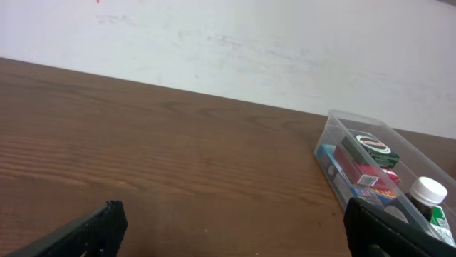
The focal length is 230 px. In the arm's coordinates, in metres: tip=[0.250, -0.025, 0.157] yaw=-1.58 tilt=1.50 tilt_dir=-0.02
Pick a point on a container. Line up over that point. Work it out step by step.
Container: pixel (418, 170)
Spot straight below the gripper: below the image
Gap right in the image ≈ 0.344 m
Gap up in the image ≈ 0.229 m
Image right, in the arm's axes = (cos(yaw), sin(yaw)) = (cos(-1.58), sin(-1.58)) = (-0.009, -1.000)
Image up, in the arm's axes = (-sin(yaw), cos(yaw)) = (1.000, -0.009)
Move = gap right × image right + gap up × image up = 0.344 × (-0.009, -1.000) + 0.229 × (1.000, -0.009) = (0.226, -0.346) m
New position = tip + move = (0.250, -0.025) + (0.226, -0.346) = (0.476, -0.371) m
Length of the move = √(0.226² + (-0.346)²) = 0.413 m
Lined up to begin with (within 0.02 m)? 0.413 ≥ 0.02, so no
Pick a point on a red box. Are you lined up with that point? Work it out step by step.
Red box: pixel (360, 173)
Spot straight below the gripper: below the image
Gap right in the image ≈ 0.244 m
Gap up in the image ≈ 0.217 m
Image right, in the arm's axes = (cos(yaw), sin(yaw)) = (cos(-1.58), sin(-1.58)) = (-0.009, -1.000)
Image up, in the arm's axes = (-sin(yaw), cos(yaw)) = (1.000, -0.009)
Move = gap right × image right + gap up × image up = 0.244 × (-0.009, -1.000) + 0.217 × (1.000, -0.009) = (0.215, -0.246) m
New position = tip + move = (0.250, -0.025) + (0.215, -0.246) = (0.465, -0.271) m
Length of the move = √(0.215² + (-0.246)²) = 0.327 m
Lined up (within 0.02 m)? 0.327 ≥ 0.02, so no
